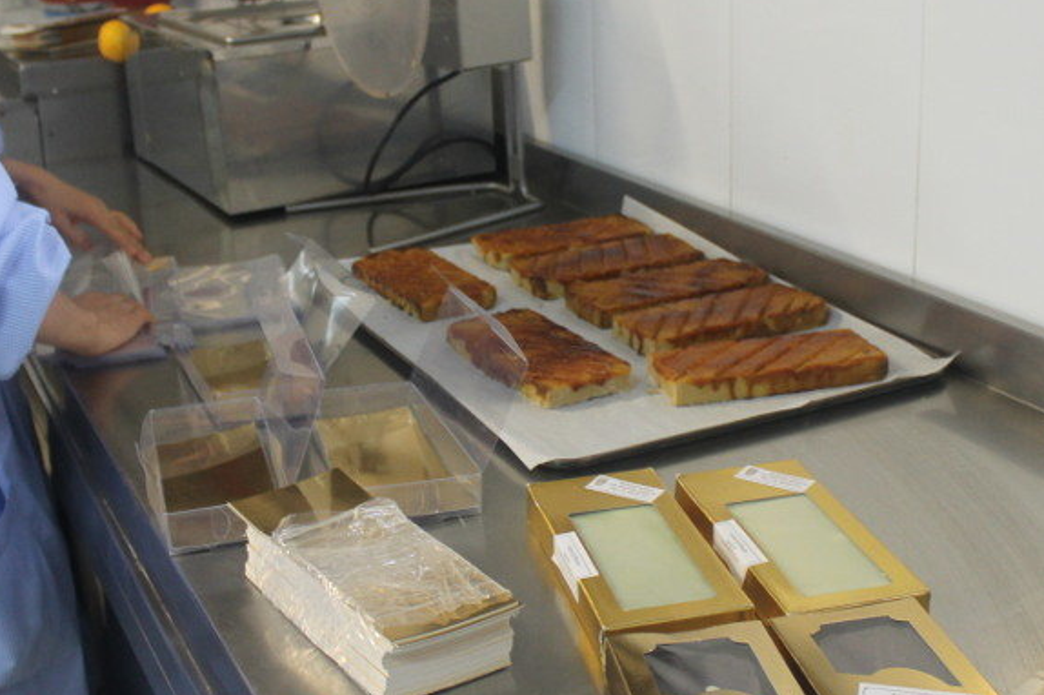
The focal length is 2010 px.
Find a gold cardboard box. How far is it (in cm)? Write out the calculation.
Position in the image: (793, 541)
Endpoints: (679, 479), (924, 606)
Apparent size = sqrt((924 - 679)^2 + (606 - 479)^2) = 276 px
Physical size ≈ 20.6 cm
Depth = focal length * physical size / apparent size = 2010 * 20.6 / 276 = 150.0 cm
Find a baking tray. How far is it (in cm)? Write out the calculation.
Position in the image: (626, 406)
Endpoints: (364, 324), (937, 373)
Apparent size = sqrt((937 - 364)^2 + (373 - 324)^2) = 575 px
Physical size ≈ 51.8 cm
Depth = focal length * physical size / apparent size = 2010 * 51.8 / 575 = 181.1 cm
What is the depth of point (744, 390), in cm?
182.7
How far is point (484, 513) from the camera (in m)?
1.659
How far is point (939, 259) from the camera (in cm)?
193.5
